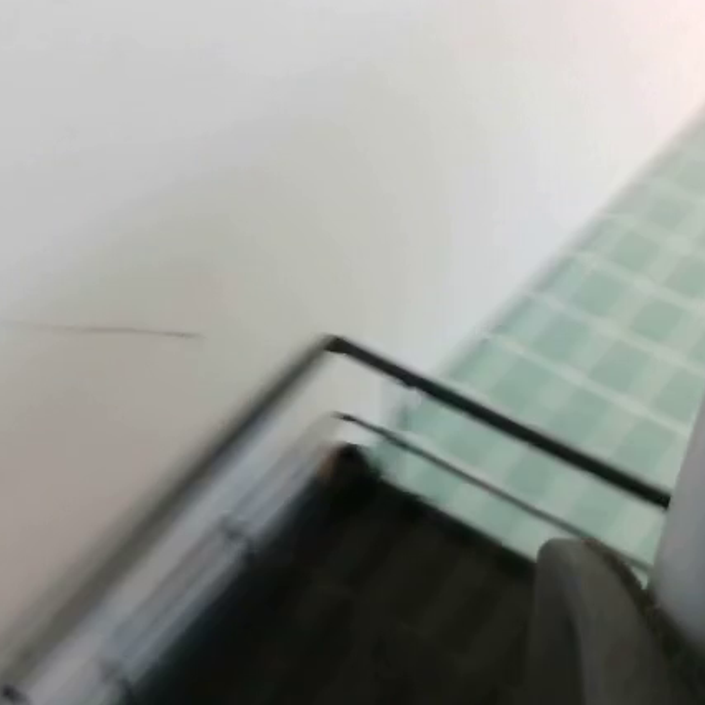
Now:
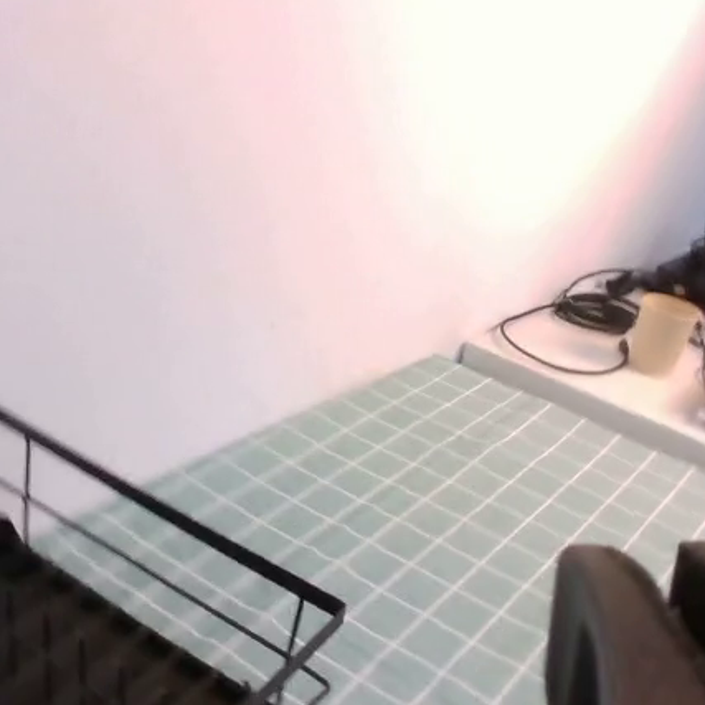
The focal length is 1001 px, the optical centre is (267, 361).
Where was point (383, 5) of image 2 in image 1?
out of view
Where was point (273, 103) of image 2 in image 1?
out of view
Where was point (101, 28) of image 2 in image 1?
out of view
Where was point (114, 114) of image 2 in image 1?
out of view
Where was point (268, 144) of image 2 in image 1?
out of view
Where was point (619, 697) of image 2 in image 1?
on the gripper
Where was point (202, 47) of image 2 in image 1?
out of view
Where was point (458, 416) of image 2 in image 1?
out of view
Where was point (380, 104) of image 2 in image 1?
out of view
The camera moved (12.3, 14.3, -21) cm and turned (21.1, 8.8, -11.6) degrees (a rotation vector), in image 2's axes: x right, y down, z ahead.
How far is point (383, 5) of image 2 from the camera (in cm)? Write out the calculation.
Match in image 1: out of view, so can't triangulate
Estimated depth ≈ 84.6 cm
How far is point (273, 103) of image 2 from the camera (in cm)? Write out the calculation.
Match in image 1: out of view, so can't triangulate
Estimated depth ≈ 79.2 cm
